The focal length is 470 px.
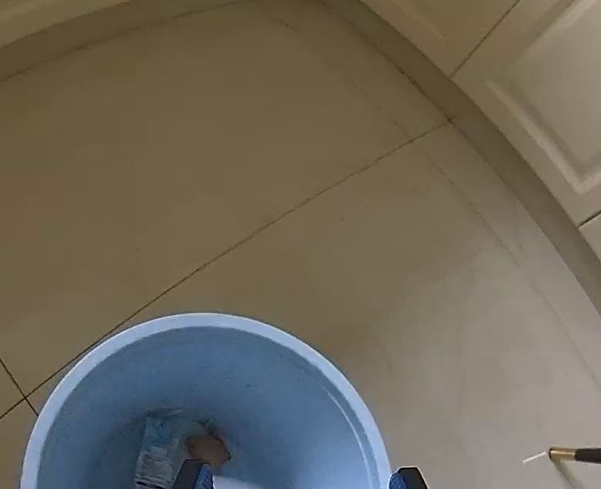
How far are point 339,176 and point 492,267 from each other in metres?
0.272

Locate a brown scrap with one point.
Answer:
[209, 447]

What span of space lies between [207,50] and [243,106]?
0.132m

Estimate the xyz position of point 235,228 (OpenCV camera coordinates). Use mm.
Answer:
(-77, -20, 585)

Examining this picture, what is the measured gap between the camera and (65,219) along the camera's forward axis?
51.7 centimetres

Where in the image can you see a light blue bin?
[44, 432]

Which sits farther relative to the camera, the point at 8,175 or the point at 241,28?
the point at 241,28

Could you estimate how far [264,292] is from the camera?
55.6cm

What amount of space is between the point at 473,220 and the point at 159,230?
476 mm

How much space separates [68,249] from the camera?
50.3 cm

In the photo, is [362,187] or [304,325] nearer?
[304,325]

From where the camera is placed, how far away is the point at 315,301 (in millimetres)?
574

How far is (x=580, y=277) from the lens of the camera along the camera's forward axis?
0.791 metres

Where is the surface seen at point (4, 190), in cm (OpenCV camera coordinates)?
(-34.9, -8.3, 50.9)

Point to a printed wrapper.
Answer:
(155, 463)

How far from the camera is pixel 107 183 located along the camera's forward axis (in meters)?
0.555

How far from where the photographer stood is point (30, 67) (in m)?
0.602

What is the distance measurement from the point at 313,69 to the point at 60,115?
15.87 inches

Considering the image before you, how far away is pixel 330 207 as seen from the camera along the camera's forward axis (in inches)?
25.55
